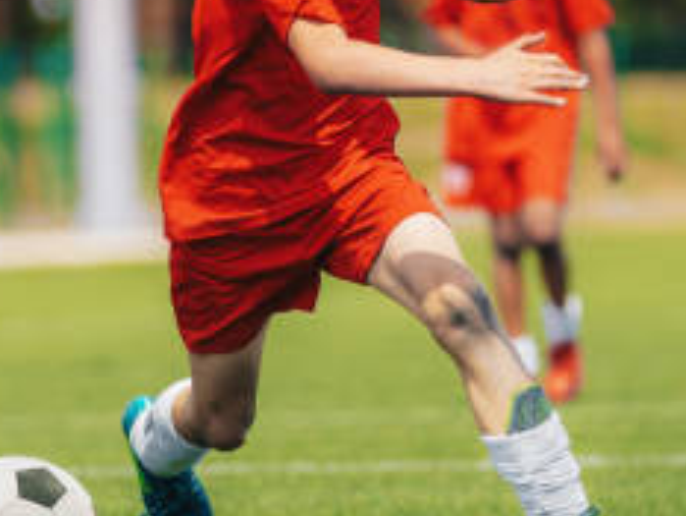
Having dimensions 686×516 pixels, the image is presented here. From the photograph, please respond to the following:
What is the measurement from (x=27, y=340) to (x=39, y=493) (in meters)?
18.8

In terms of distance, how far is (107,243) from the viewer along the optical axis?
196 ft

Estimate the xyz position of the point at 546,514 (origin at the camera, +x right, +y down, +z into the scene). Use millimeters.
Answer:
(419, 529, 9536)

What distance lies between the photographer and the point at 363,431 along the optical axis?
702 inches

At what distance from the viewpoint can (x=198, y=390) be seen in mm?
11197

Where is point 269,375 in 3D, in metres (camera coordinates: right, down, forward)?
(-0.37, 0.59, 23.26)

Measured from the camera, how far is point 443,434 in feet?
57.4

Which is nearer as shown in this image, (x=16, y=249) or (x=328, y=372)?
(x=328, y=372)

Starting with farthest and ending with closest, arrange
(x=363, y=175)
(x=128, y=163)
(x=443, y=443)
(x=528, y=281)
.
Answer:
(x=128, y=163) > (x=528, y=281) > (x=443, y=443) > (x=363, y=175)

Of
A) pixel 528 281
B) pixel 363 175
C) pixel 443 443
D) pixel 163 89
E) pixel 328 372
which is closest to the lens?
pixel 363 175

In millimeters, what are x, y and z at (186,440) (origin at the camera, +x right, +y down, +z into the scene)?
(-386, 452, 11414)

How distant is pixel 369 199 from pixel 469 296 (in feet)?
1.98

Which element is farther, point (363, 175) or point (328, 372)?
point (328, 372)

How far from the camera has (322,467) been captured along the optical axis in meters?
15.6

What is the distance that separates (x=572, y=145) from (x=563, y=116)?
0.71 ft

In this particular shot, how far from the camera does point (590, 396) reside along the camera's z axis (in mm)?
20300

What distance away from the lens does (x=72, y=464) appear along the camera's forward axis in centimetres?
1604

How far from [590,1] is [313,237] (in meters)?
8.94

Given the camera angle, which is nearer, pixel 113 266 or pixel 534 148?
pixel 534 148

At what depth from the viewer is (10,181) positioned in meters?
63.7

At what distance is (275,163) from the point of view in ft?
34.3

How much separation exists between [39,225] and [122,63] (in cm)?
307

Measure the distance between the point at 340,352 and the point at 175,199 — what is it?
51.3 feet
